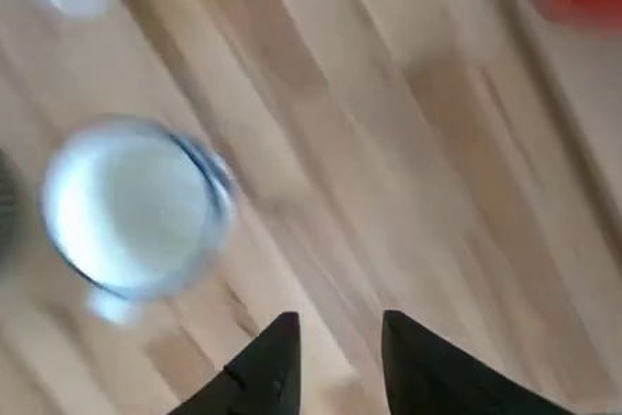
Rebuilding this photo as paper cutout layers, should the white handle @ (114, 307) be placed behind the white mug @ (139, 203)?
Yes.
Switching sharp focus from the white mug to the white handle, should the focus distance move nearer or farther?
Farther.
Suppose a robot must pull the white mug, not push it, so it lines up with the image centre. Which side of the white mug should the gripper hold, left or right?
Right.
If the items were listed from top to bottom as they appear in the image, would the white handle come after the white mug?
Yes.
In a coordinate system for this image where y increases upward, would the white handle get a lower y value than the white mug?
Yes.
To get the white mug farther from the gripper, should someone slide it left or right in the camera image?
Left.
